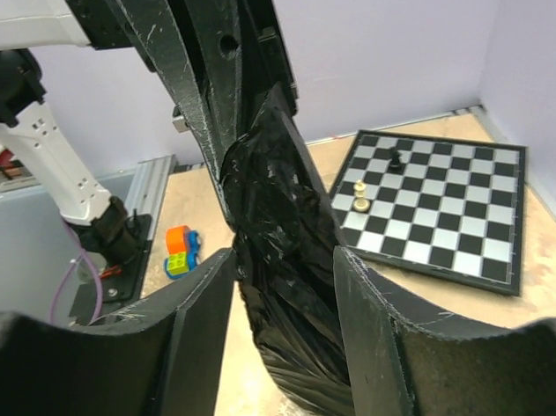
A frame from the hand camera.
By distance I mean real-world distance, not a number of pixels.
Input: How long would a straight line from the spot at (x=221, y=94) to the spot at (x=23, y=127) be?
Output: 15.4 inches.
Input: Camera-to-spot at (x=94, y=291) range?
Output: 25.0 inches.
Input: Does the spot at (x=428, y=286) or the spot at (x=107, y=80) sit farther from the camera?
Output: The spot at (x=107, y=80).
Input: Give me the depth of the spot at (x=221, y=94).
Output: 6.0 inches.
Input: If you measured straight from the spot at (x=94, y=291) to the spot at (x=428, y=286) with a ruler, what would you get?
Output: 22.7 inches.
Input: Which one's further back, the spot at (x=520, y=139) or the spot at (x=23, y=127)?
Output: The spot at (x=520, y=139).
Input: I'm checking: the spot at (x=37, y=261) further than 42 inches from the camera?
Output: No.
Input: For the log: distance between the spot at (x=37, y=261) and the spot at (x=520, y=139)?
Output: 39.5 inches.
